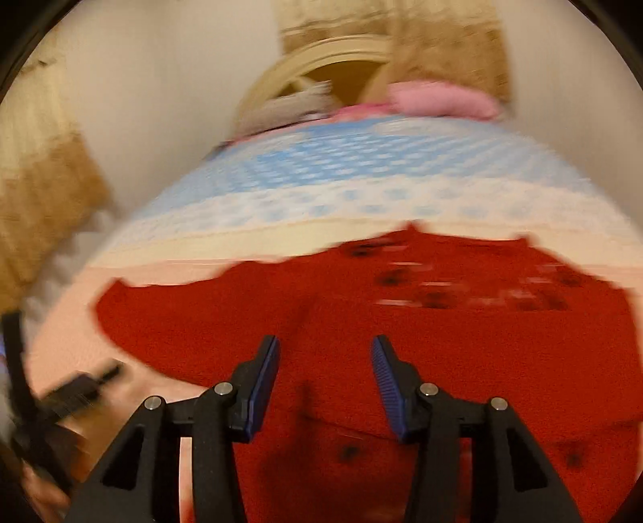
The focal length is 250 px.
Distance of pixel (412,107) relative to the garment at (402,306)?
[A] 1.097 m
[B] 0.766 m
[A] 1.097 m
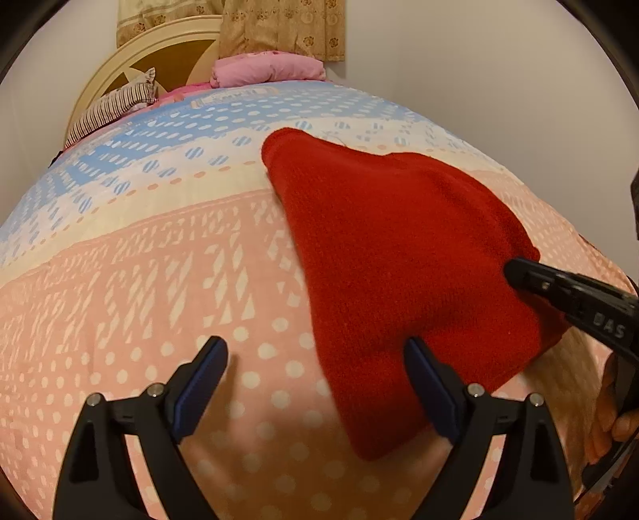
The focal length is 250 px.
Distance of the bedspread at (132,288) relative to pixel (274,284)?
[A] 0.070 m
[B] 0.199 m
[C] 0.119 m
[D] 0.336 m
[C] 0.119 m
